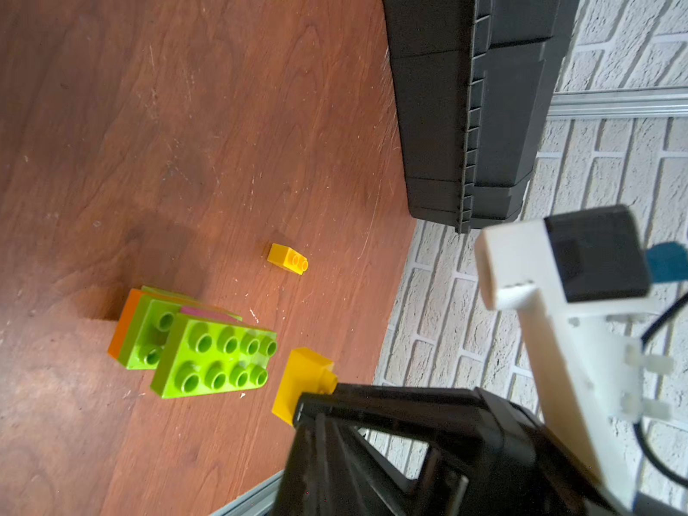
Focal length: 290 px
Operator: Any idea how far the spot at (164, 260) is from the spot at (75, 182)?
[1] 5.6 cm
[2] 3.0 cm
[3] 10.7 cm
[4] 20.2 cm
Robot: 1
Operator: Guess how far the spot at (75, 182) is from the lens.
[1] 22.7 cm
[2] 12.3 cm
[3] 42.0 cm
Robot: 2
Operator: Tell me how far into the scene the spot at (222, 289) sits, measured from the camera.
[1] 33.2 cm
[2] 20.9 cm
[3] 13.2 cm
[4] 52.6 cm
Robot: 2
Operator: How far back from the lens is the spot at (164, 260)?
[1] 16.5 cm
[2] 7.7 cm
Robot: 1
Operator: Which sits in front relative to the camera, the spot at (207, 281) or the spot at (61, 392)?
[1] the spot at (207, 281)
[2] the spot at (61, 392)
Robot: 2
Operator: I want to know how far the spot at (152, 124) is from the camera.
[1] 14.7 cm
[2] 28.4 cm
[3] 106.4 cm
[4] 55.0 cm
Robot: 1
Operator: Estimate the distance between the camera and the spot at (268, 286).
[1] 90.9 cm
[2] 25.5 cm
[3] 171.7 cm
[4] 48.2 cm
Robot: 2
Operator: The spot at (268, 286) and the spot at (61, 392): distance?
[1] 15.0 cm
[2] 4.0 cm
[3] 6.3 cm
[4] 9.7 cm
Robot: 1
